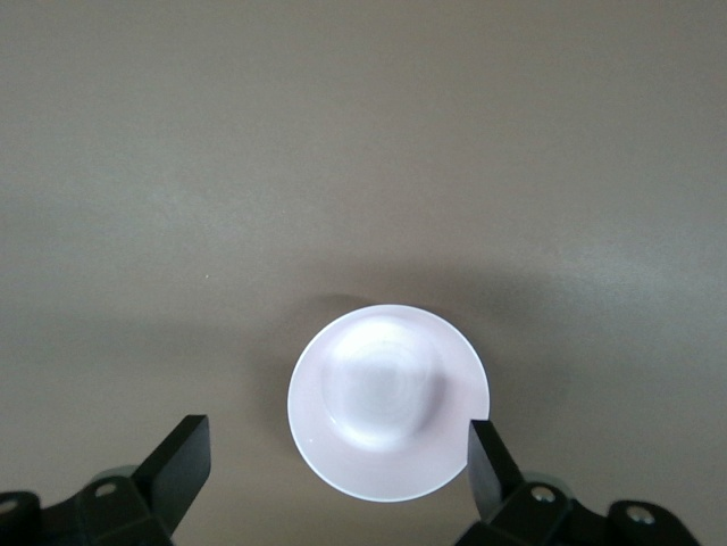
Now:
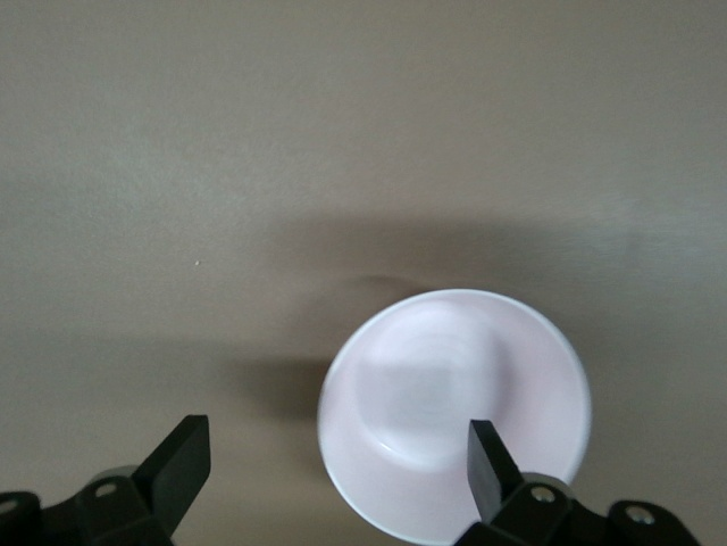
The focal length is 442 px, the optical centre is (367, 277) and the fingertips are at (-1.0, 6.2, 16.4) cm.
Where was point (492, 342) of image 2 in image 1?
[428, 352]
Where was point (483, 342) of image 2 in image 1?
[421, 351]
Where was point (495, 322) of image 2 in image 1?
[431, 336]
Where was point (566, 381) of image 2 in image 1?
[478, 388]
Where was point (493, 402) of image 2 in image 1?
[427, 400]
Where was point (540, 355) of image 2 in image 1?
[460, 363]
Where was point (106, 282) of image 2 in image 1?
[137, 286]
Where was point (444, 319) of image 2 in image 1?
[392, 330]
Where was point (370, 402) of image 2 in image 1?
[332, 391]
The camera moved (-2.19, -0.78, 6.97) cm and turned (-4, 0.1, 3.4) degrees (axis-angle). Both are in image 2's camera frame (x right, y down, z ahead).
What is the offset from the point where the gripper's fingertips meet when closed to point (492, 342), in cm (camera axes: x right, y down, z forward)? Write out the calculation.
Same point in image 1: (428, 352)
Lens distortion: small
Without the rotation = (428, 352) rotated by (4, -0.1, -3.4) degrees = (430, 317)
Parallax in x = 430 − 492 = -62 px
Pixels from centre = 430 − 367 = 63 px
Depth = (focal length × move right − pixels from centre × move ahead) / parallax = (442 × (-2.19) − 63 × 6.97) / (-62) = (-967.98 − 439.11) / (-62) = -1407.09 / (-62) = 22.7 cm
Right of the camera = (x − centre x) × depth / focal length = (492 − 367) × 22.7 / 442 = 6.4 cm
Down from the camera = (y − centre y) × depth / focal length = (342 − 277) × 22.7 / 442 = 3.3 cm
From the fingertips = (right, down, depth) − fingertips = (6.4, 3.3, 22.7) − (-1.0, 6.2, 16.4) = (7.4, -2.9, 6.3) cm
Between the fingers? no
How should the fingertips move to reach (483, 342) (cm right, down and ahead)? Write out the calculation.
Same point in image 1: (421, 351)
Lens distortion: small
Without the rotation = (421, 351) rotated by (4, -0.1, -3.4) degrees = (423, 316)
Parallax in x = 423 − 483 = -60 px
Pixels from centre = 423 − 367 = 56 px
Depth = (focal length × move right − pixels from centre × move ahead) / parallax = (442 × (-2.19) − 56 × 6.97) / (-60) = (-967.98 − 390.32) / (-60) = -1358.3 / (-60) = 22.6 cm
Right of the camera = (x − centre x) × depth / focal length = (483 − 367) × 22.6 / 442 = 5.9 cm
Down from the camera = (y − centre y) × depth / focal length = (342 − 277) × 22.6 / 442 = 3.3 cm
From the fingertips = (right, down, depth) − fingertips = (5.9, 3.3, 22.6) − (-1.0, 6.2, 16.4) = (6.9, -2.9, 6.2) cm
Between the fingers? no
